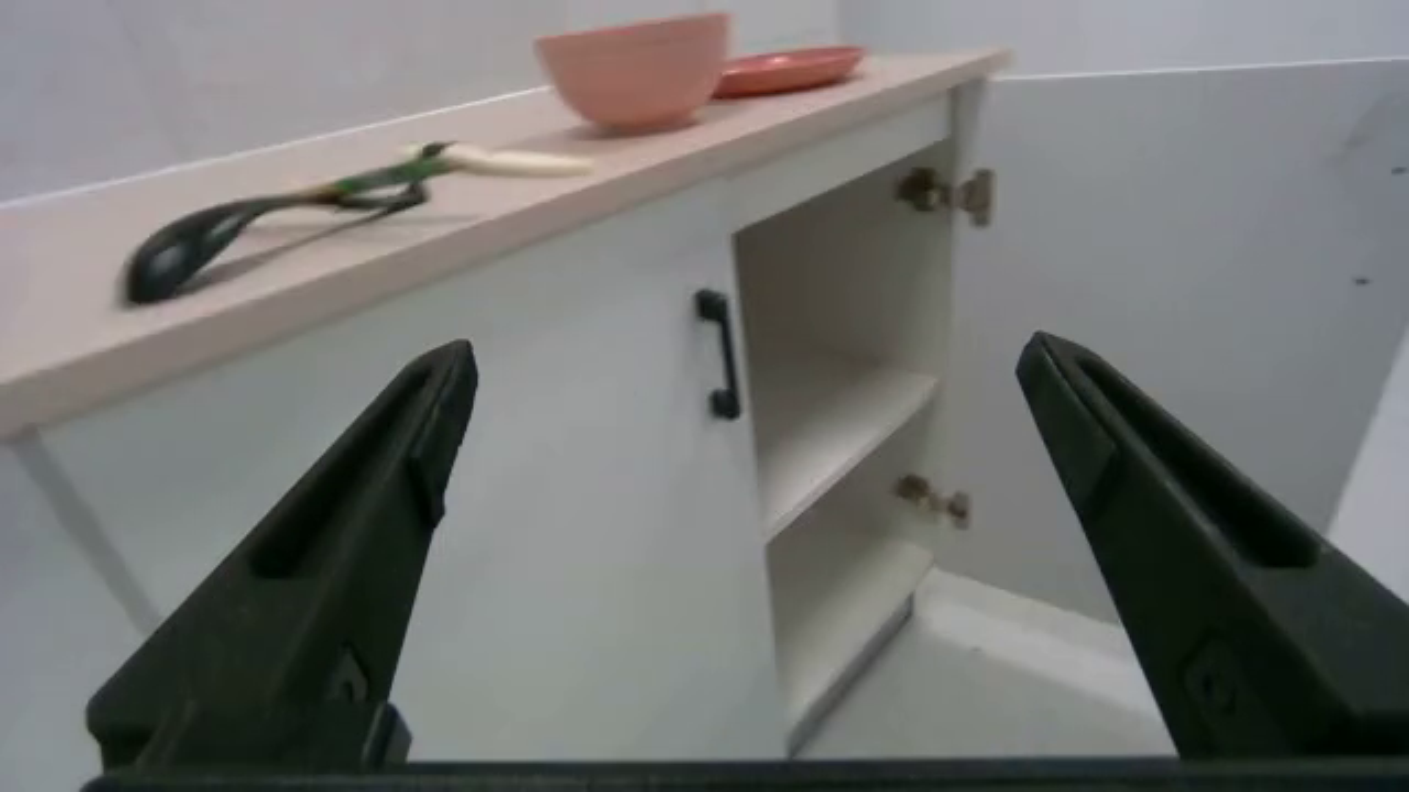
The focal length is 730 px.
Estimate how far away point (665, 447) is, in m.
0.53
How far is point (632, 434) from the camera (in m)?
0.50
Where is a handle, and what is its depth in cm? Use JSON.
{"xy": [712, 304], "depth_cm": 51.6}
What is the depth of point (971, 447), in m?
0.91
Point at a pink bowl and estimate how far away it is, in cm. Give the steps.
Position in the image: (632, 73)
Endpoints: (558, 90), (723, 64)
Apparent span = √((723 − 558)² + (90 − 64)²) = 167 px
True span ≈ 12.4 cm
Depth = focal length × true span ÷ apparent span = 730 × 12.4 ÷ 167 = 54.2 cm
